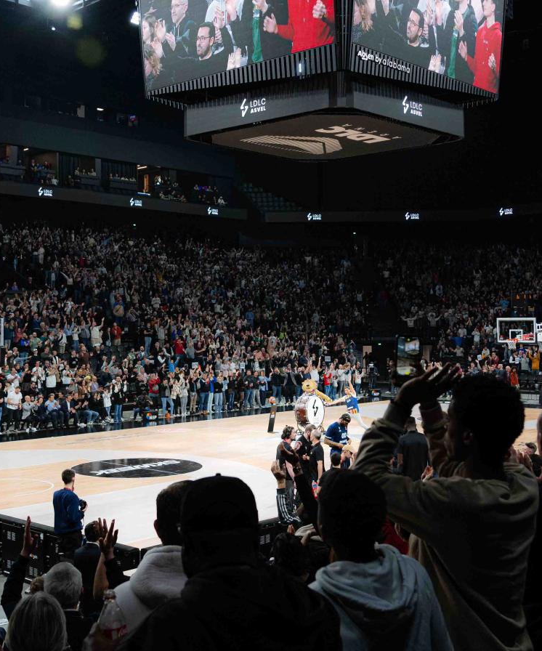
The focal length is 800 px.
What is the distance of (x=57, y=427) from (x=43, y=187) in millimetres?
15039

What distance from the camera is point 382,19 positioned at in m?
14.5

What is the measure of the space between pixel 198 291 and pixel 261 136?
20479mm

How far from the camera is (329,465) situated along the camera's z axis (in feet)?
47.8

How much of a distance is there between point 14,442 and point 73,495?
12288 millimetres

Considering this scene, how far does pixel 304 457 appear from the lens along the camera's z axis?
37.5 ft

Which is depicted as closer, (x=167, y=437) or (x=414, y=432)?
(x=414, y=432)

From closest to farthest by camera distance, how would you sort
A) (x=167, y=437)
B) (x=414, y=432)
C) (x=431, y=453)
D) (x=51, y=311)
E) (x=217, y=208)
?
(x=431, y=453), (x=414, y=432), (x=167, y=437), (x=51, y=311), (x=217, y=208)

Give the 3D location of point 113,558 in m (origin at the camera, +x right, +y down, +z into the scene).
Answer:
(-0.72, 1.06, 3.67)

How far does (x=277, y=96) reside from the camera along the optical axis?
15.3 m

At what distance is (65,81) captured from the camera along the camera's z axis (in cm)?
3720

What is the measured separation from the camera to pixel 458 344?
119 feet

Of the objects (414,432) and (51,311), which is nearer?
(414,432)

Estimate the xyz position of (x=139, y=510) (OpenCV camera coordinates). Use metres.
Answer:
(-2.13, 3.00, 13.10)

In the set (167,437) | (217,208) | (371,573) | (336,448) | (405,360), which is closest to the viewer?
(371,573)

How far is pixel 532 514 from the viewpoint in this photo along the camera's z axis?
110 inches

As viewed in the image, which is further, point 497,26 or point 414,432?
point 497,26

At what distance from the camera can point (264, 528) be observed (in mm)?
9714

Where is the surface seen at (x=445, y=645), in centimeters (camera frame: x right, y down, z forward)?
(55, 100, 253)

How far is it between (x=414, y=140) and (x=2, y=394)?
13.0 meters

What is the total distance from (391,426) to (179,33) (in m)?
14.7

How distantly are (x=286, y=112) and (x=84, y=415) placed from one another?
12.6 m

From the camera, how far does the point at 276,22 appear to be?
14694 mm
